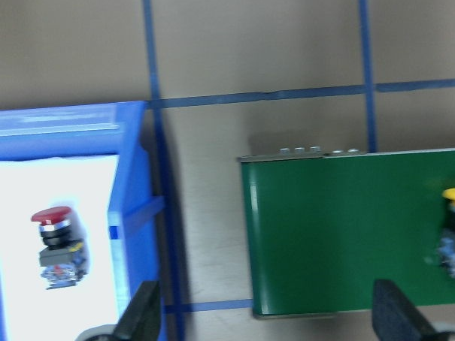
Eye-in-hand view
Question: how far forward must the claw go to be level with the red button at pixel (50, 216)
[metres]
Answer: Around 0.177m

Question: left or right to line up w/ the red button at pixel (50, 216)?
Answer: Left

